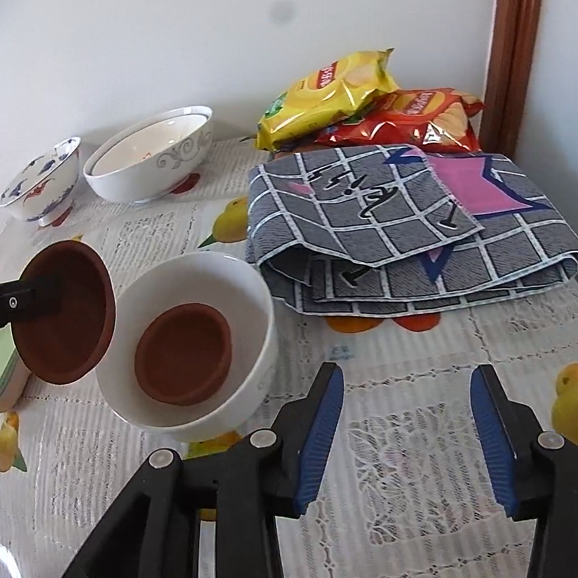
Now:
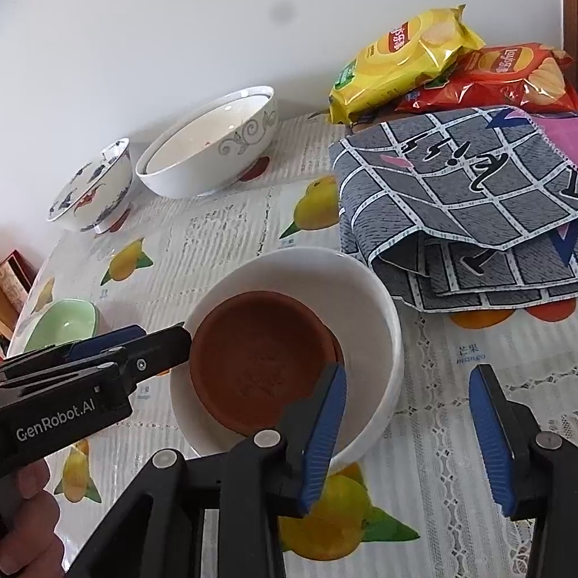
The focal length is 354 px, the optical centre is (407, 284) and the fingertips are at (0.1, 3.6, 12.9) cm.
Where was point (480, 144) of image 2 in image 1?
[375, 177]
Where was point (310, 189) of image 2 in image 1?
[229, 206]
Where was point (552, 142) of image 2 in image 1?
[439, 178]
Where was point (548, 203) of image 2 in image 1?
[424, 230]
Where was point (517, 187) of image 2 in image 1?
[400, 216]
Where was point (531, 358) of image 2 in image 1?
[394, 360]
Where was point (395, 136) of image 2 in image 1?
[304, 166]
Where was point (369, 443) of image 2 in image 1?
[235, 421]
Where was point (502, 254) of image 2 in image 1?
[375, 271]
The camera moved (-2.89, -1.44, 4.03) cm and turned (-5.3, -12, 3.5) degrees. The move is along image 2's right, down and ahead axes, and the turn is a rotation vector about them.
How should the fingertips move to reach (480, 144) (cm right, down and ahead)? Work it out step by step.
In image 1: (375, 177)
Lens distortion: too large to triangulate
Depth ≈ 25.5 cm
Right of the camera ≈ 5.7 cm
Down from the camera ≈ -10.9 cm
Offset = (right, down, depth) − fingertips = (5.7, -10.9, 25.5) − (0.1, 3.6, 12.9) = (5.6, -14.5, 12.6) cm
If I closed now, would that point be between the fingertips? no
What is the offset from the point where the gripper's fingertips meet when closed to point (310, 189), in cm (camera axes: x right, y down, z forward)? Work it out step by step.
In image 1: (229, 206)
Lens distortion: too large to triangulate
Depth ≈ 30.9 cm
Right of the camera ≈ -8.9 cm
Down from the camera ≈ -8.8 cm
Offset = (right, down, depth) − fingertips = (-8.9, -8.8, 30.9) − (0.1, 3.6, 12.9) = (-9.0, -12.4, 18.0) cm
If I closed now, would that point be between the fingertips? no
